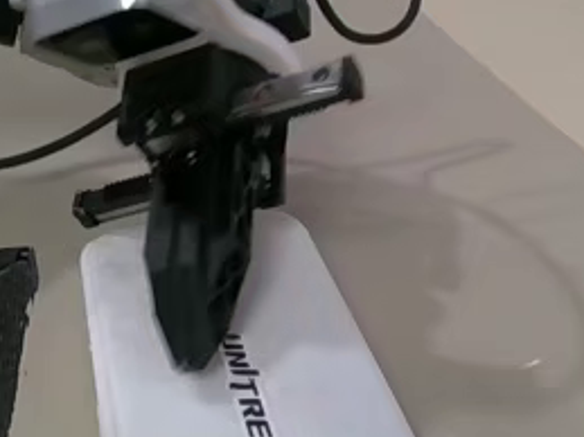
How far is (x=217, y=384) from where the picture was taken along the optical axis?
0.943 ft

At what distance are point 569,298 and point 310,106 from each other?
137 mm

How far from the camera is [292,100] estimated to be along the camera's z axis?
0.29 m

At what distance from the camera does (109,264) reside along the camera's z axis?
0.34 metres

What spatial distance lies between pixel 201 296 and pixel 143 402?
0.04 metres

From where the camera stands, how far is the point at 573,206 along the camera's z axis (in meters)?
0.41

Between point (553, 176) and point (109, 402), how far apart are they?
0.839 feet

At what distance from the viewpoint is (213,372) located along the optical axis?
0.29 m

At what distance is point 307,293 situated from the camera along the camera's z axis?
1.067ft

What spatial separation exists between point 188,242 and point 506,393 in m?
0.12

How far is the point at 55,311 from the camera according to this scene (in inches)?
13.46

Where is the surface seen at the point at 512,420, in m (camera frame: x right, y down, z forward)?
(0.072, 0.066, 0.294)

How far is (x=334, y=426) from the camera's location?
0.902ft

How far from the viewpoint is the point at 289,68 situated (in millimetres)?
306

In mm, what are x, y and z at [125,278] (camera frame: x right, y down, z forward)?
(-62, 22, 329)

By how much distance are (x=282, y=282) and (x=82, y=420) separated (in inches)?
3.41

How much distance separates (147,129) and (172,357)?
74mm

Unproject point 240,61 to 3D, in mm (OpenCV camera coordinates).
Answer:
(-17, -51, 290)
